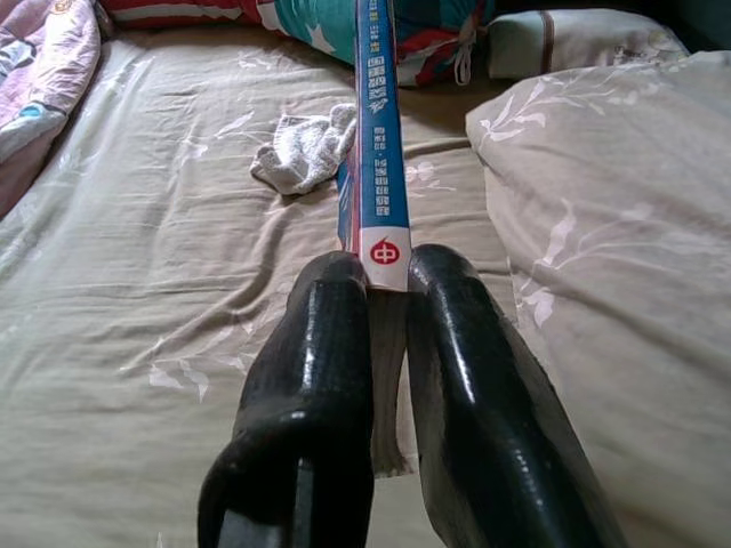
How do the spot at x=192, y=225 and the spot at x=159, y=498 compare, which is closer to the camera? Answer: The spot at x=159, y=498 sits closer.
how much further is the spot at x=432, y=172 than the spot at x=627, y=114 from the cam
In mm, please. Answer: It's 148 millimeters deeper.
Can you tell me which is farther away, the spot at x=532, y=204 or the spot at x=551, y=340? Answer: The spot at x=532, y=204 is deeper.
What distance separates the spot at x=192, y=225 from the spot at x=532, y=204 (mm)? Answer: Close to 407 millimeters.
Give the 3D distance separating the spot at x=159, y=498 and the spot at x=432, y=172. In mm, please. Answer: My estimate is 458 millimeters.
